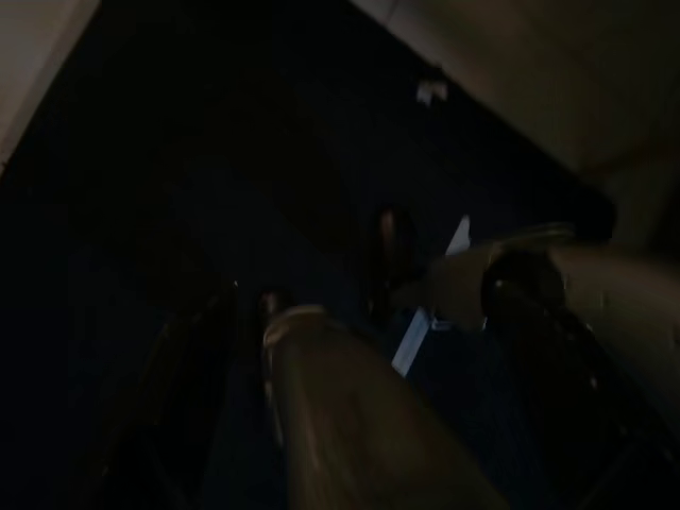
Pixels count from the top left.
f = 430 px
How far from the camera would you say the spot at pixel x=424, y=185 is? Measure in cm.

Somewhere near 66.7 centimetres.

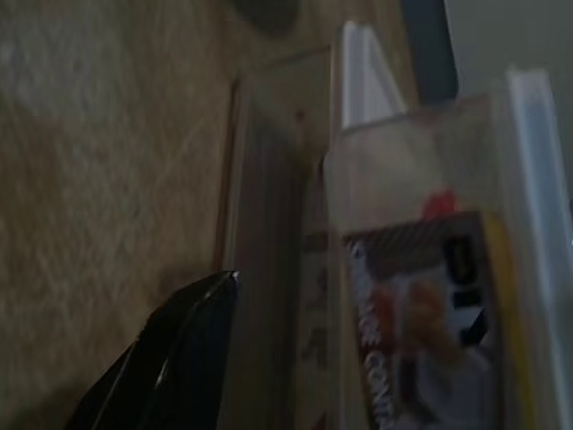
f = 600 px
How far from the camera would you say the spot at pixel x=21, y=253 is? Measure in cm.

Somewhere near 10.7 centimetres.

